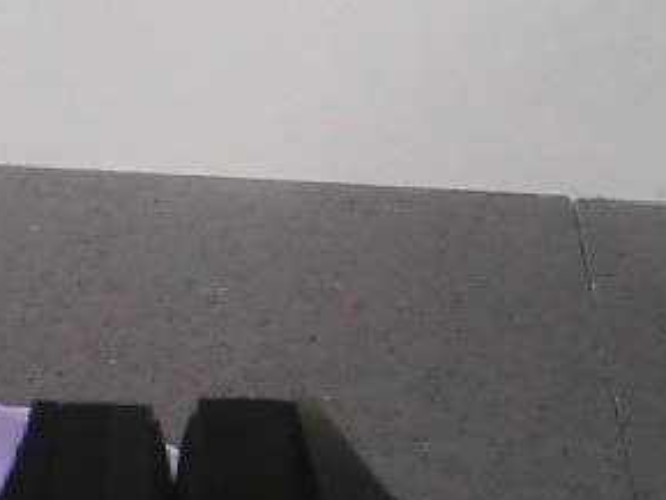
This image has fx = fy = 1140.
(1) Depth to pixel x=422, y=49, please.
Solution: About 66.1 centimetres from the camera.
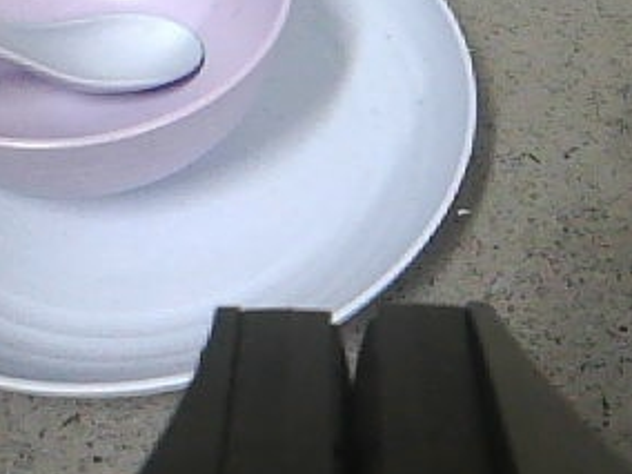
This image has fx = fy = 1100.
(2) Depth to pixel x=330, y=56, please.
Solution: About 38.8 centimetres from the camera.
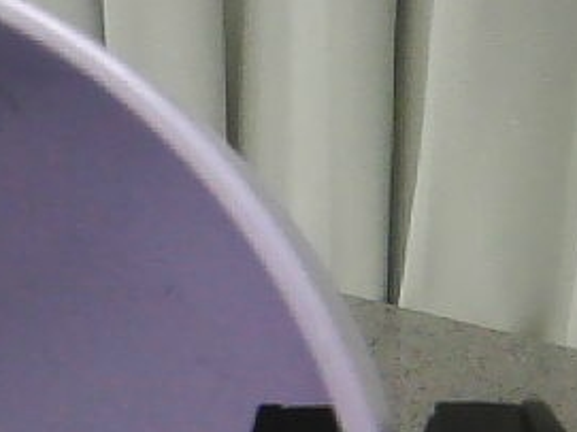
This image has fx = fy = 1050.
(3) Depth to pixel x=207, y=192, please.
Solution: About 12.7 centimetres from the camera.
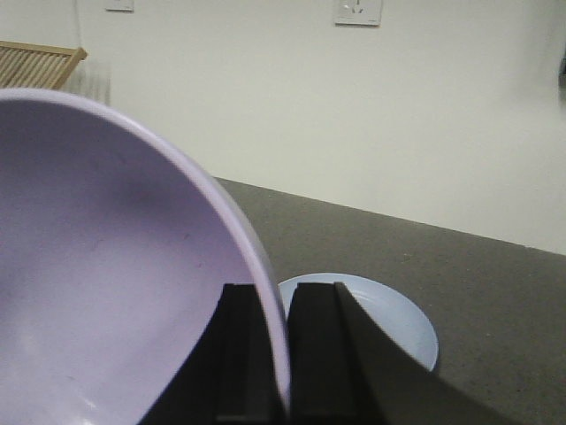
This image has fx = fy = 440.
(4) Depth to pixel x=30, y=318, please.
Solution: About 15.6 centimetres from the camera.
